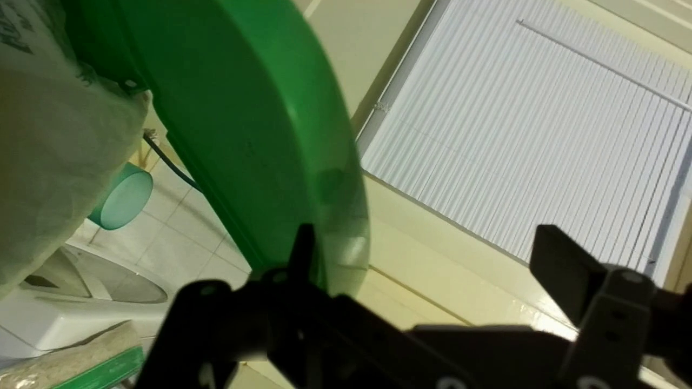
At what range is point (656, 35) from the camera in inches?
40.26

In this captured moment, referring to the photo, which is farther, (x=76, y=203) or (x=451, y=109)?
(x=451, y=109)

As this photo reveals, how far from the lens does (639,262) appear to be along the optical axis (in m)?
0.864

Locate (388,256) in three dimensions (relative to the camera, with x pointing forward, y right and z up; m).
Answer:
(0.769, 0.078, -0.119)

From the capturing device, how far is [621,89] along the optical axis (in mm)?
975

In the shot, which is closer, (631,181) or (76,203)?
(76,203)

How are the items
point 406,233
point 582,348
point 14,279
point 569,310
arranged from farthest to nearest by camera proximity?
point 406,233
point 14,279
point 569,310
point 582,348

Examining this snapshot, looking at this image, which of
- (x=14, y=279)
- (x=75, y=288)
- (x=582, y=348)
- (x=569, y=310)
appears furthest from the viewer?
(x=75, y=288)

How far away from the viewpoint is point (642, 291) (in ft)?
0.355

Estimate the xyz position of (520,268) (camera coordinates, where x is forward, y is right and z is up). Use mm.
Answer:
(810, 350, -149)

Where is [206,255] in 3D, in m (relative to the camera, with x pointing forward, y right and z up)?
(0.715, -0.256, -0.109)

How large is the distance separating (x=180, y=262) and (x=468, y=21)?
0.868m

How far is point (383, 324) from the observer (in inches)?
3.47

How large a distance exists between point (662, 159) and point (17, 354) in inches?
46.53

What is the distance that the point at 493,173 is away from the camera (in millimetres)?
897

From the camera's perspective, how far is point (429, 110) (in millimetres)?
925

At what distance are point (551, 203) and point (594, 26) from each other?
1.652ft

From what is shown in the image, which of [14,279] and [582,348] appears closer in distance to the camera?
[582,348]

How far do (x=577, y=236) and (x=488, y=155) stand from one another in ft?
0.854

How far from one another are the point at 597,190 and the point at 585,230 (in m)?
0.102

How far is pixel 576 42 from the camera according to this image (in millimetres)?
1003

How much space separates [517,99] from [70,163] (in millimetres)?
929

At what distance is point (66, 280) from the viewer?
350 millimetres
